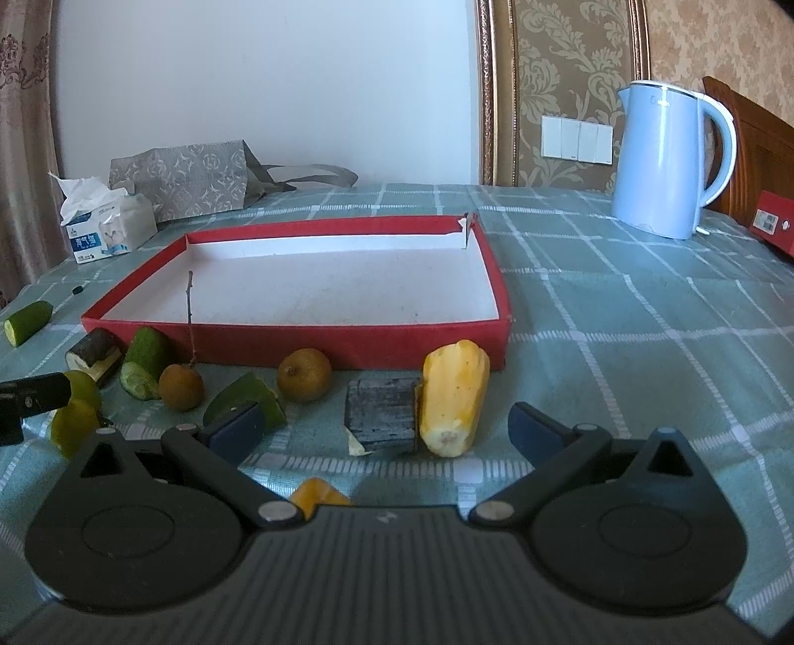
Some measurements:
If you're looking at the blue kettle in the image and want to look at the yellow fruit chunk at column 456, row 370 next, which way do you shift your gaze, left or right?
left
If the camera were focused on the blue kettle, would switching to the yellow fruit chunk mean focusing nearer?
yes
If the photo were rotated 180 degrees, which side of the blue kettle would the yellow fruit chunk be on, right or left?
right
